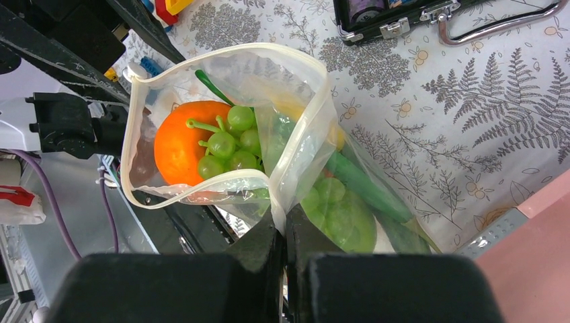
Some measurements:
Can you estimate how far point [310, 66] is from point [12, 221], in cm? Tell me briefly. Around 80.9 centimeters, point to point.
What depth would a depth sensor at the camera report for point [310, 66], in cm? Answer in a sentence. It's roughly 14.4 centimeters from the lens.
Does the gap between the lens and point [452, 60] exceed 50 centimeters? No
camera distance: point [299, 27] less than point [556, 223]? No
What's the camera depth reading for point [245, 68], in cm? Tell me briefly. Looks like 17.9 centimeters.
